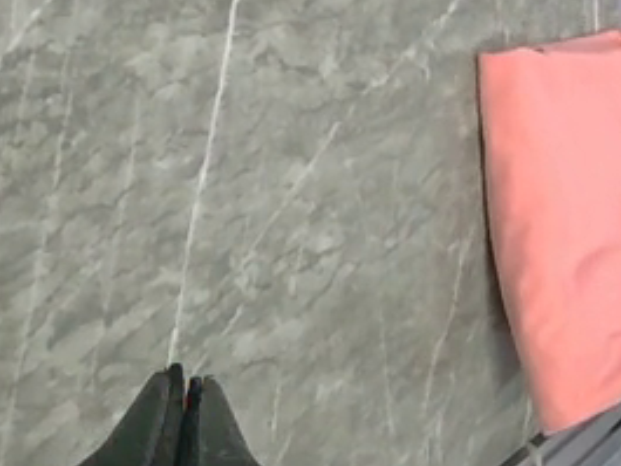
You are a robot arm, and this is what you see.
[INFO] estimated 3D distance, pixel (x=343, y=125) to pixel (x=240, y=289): 0.104 m.
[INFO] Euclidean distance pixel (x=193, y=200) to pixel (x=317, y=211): 0.085 m.
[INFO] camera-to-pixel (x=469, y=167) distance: 0.565 m.
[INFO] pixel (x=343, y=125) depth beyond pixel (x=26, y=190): 0.141 m.
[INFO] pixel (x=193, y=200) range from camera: 0.390 m.
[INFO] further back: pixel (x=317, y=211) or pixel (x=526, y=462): Pixel (x=526, y=462).
